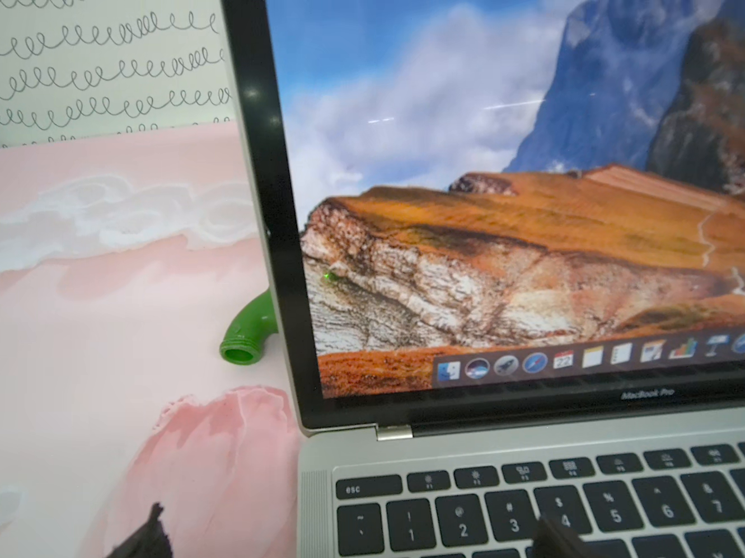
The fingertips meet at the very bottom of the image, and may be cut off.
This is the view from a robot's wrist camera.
In the photo, the laptop located at (576, 201) is found to the right of the gripper.
The forward offset of the laptop located at (576, 201) from the gripper's fingertips along the tool axis is 6 cm.
Going by the hand-eye camera, the hand must shift toward the laptop located at (576, 201) up.
